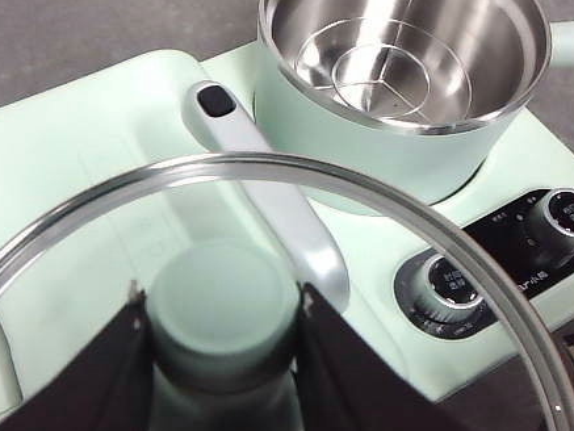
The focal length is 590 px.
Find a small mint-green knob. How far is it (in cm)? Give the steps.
Pixel: (223, 301)
Edge pixels: (222, 239), (222, 392)
Apparent size = 392 − 239 = 153 px
Actual size ≈ 3.0 cm
Distance = focal length × actual size ÷ apparent size = 590 × 3.0 ÷ 153 = 11.6 cm
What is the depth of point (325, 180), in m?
0.185
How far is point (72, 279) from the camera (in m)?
0.298
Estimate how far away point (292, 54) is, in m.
0.365
